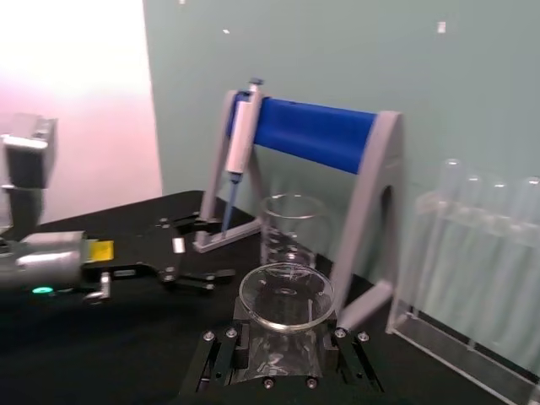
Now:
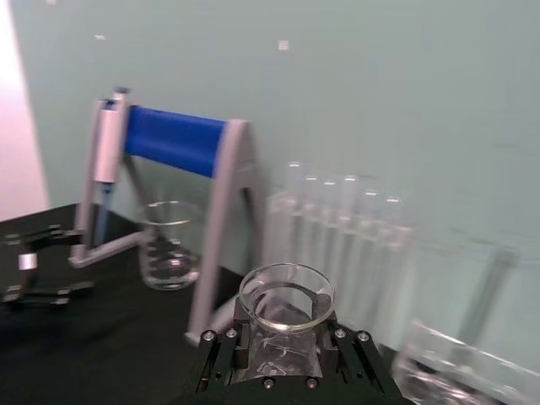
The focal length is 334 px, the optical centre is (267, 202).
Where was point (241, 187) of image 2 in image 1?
[386, 185]
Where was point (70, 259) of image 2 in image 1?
[194, 244]
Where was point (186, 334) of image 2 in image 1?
hidden
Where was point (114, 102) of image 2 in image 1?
[249, 93]
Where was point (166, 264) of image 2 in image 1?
[284, 257]
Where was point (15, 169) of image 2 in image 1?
[139, 157]
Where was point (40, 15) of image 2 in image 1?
[173, 16]
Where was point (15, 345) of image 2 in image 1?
[157, 319]
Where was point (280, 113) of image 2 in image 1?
[428, 105]
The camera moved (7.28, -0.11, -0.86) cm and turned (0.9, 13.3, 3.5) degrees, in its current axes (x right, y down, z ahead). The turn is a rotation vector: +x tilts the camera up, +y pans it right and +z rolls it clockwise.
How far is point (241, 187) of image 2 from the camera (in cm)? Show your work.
In image 1: (386, 185)
Lens distortion: small
With the camera's turn undone = (386, 185) rotated by (-0.9, -13.3, -3.5) degrees = (303, 186)
Shift in x = 303 - 241 = 62 px
Pixels from centre = 303 - 267 = 36 px
Depth = (focal length · move right - pixels from centre · move ahead) / shift = (334 · 7.28 - 36 · (-0.86)) / 62 = (2431.52 - (-30.96)) / 62 = 2462.48 / 62 = 39.7 cm
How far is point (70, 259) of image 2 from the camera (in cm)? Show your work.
In image 1: (194, 244)
Lens distortion: small
With the camera's turn undone = (194, 244) rotated by (-0.9, -13.3, -3.5) degrees = (110, 260)
Shift in x = 110 - 70 = 40 px
Pixels from centre = 110 - 267 = -157 px
Depth = (focal length · move right - pixels from centre · move ahead) / shift = (334 · 7.28 - (-157) · (-0.86)) / 40 = (2431.52 - 135.02) / 40 = 2296.5 / 40 = 57.4 cm
